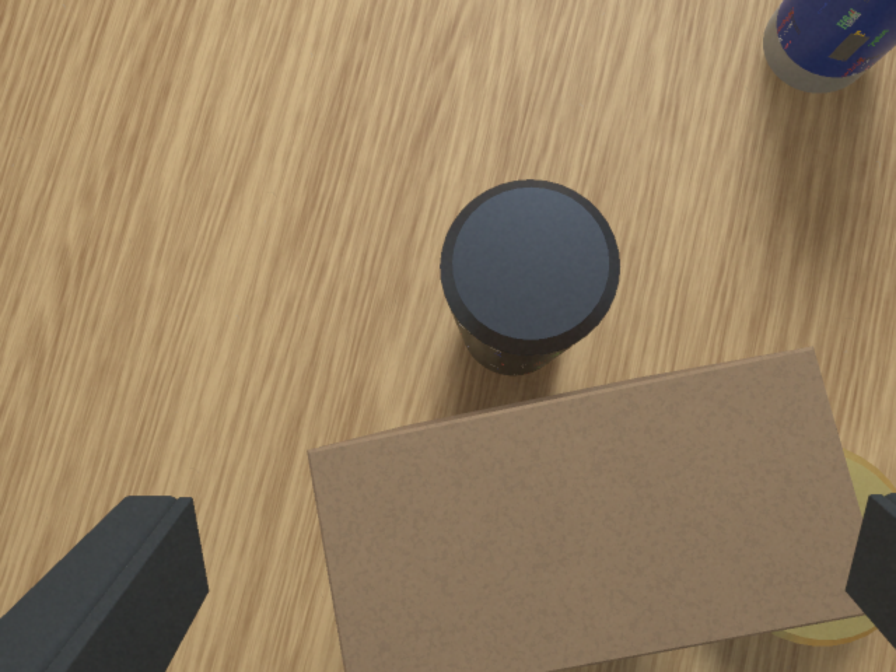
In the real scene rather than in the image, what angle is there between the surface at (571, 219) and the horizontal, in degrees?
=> 0
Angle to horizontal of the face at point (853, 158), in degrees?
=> 0
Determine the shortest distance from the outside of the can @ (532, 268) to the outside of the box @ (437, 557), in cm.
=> 1.3
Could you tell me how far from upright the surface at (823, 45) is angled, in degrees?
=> 0
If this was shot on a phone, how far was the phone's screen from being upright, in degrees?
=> 82
